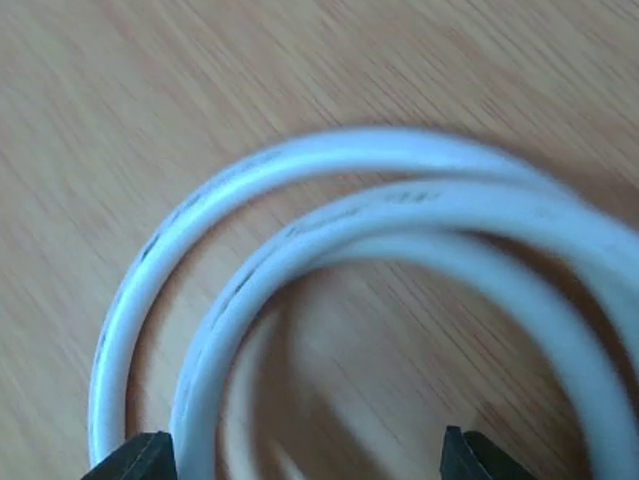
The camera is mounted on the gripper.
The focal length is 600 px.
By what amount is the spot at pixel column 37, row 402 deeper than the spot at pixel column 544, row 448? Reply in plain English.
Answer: 4.1 cm, approximately.
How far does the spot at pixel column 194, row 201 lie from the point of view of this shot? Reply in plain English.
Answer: Estimated at 11.3 cm.
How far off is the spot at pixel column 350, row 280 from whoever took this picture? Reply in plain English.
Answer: Depth: 10.5 cm.
